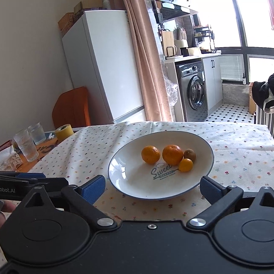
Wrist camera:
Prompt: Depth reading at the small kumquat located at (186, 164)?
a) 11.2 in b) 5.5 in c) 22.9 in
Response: a)

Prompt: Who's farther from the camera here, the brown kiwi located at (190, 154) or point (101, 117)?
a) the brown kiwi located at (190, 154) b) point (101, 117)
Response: b)

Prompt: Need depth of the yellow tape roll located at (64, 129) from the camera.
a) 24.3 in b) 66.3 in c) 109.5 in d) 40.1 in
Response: a)

